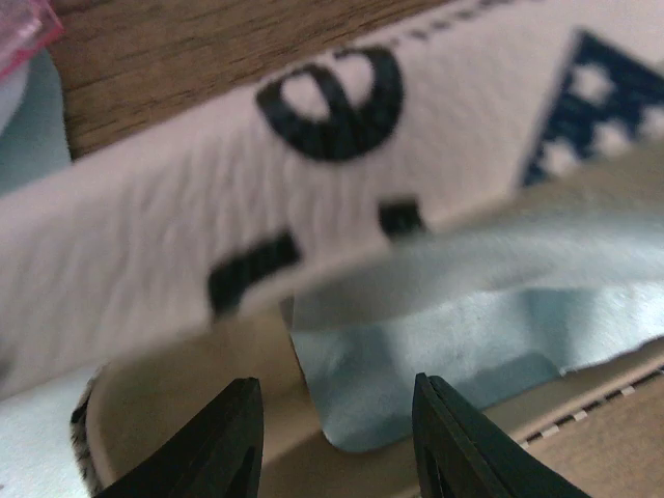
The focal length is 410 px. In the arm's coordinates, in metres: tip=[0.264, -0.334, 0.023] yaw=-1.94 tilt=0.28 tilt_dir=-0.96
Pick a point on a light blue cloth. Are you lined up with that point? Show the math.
Light blue cloth: at (33, 140)
Where the gripper would land: (331, 375)
Error right in the image: about -0.064 m
Error up in the image: about 0.060 m
Image right, in the arm's axes = (cos(yaw), sin(yaw)) = (cos(-1.94), sin(-1.94)) = (-0.361, -0.933)
Image up, in the arm's axes = (-sin(yaw), cos(yaw)) = (0.933, -0.361)
Move = error right * image right + error up * image up = -0.064 * (-0.361, -0.933) + 0.060 * (0.933, -0.361) = (0.079, 0.038) m
Target = tip + move = (0.264, -0.334) + (0.079, 0.038) = (0.343, -0.296) m
Length of the move = sqrt(0.079^2 + 0.038^2) = 0.088 m
Lined up (within 0.02 m)? 0.088 >= 0.02, so no
